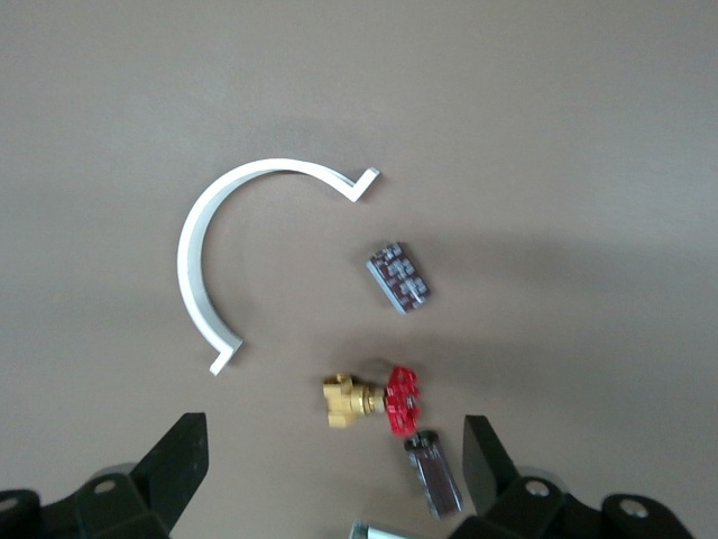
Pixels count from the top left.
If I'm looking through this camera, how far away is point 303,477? Roughly 37.6 centimeters
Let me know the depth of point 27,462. Roughly 39.3 centimeters
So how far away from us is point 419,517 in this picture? Roughly 37.4 centimeters
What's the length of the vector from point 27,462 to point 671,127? Roughly 60.1 centimeters
